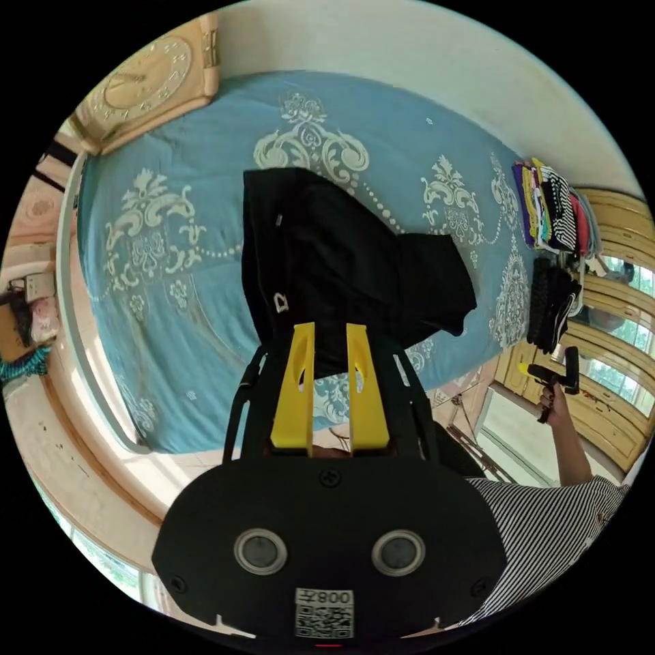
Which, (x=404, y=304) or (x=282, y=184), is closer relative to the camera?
(x=282, y=184)

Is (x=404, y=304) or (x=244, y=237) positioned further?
(x=404, y=304)

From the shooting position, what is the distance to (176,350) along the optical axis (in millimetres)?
283

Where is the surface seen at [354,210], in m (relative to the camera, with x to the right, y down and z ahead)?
(0.041, -0.207, 0.285)

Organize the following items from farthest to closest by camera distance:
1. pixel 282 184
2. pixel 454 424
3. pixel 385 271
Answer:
pixel 454 424, pixel 385 271, pixel 282 184

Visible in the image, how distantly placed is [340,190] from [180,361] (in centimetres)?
41.8

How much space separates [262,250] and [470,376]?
1.690 metres

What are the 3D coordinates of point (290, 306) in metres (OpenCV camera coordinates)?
(-0.063, -0.043, 0.305)

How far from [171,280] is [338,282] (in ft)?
0.956

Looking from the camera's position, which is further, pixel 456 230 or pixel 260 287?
pixel 456 230

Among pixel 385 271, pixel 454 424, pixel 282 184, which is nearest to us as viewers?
pixel 282 184

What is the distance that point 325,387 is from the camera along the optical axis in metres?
0.373

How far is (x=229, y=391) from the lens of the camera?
32.7cm

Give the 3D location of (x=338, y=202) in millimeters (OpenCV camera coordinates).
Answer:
(13, -216, 275)

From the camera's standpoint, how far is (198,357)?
0.298 meters

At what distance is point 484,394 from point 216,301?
2.243 m

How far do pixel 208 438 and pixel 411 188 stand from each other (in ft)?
2.267

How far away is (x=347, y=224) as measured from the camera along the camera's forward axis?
0.941 ft

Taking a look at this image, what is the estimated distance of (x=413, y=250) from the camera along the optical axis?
33.9 cm

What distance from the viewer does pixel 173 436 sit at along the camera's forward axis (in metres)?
0.315

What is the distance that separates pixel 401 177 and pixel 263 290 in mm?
355

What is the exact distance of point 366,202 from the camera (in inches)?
11.94

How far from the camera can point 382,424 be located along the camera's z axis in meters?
0.067
